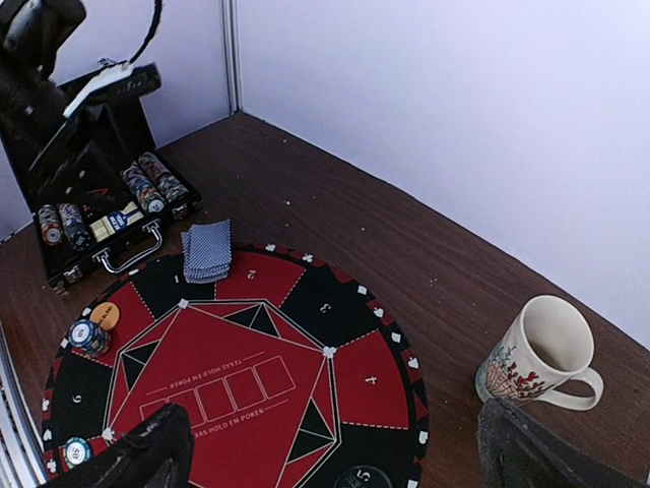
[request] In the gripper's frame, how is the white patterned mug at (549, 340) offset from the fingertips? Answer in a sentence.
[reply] In the end effector's own frame, reaching the white patterned mug at (549, 340) takes a move of 245 millimeters right, 143 millimeters down and 190 millimeters forward.
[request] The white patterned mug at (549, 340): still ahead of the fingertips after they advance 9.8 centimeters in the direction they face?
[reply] Yes
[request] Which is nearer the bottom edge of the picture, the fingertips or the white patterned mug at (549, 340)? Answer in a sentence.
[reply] The fingertips are nearer the bottom of the picture than the white patterned mug at (549, 340).
